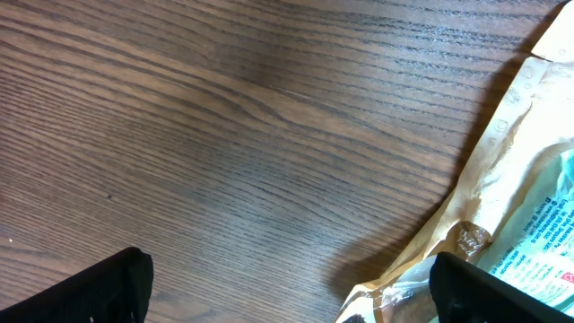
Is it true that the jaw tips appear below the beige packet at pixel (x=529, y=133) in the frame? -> yes
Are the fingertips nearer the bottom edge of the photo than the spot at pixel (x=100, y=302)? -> no
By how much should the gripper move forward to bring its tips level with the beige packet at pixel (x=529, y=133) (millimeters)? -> 49
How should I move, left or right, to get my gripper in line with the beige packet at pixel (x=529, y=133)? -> right
